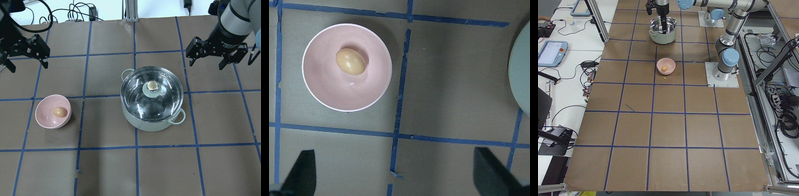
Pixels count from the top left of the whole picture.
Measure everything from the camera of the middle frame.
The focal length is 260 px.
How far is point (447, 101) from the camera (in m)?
0.507
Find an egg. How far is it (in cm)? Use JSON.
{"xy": [351, 62], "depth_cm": 45.7}
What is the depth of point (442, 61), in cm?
49.1
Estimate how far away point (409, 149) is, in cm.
52.8
